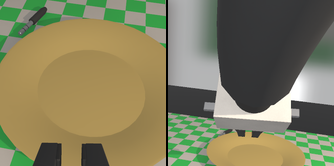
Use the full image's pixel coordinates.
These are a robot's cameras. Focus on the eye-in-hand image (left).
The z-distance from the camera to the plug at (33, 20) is 36.1 centimeters.
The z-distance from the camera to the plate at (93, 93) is 29.4 centimeters.
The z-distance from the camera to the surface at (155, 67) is 31.4 centimeters.
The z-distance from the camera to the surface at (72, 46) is 33.6 centimeters.
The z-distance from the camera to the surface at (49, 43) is 33.1 centimeters.
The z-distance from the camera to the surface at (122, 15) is 39.3 centimeters.
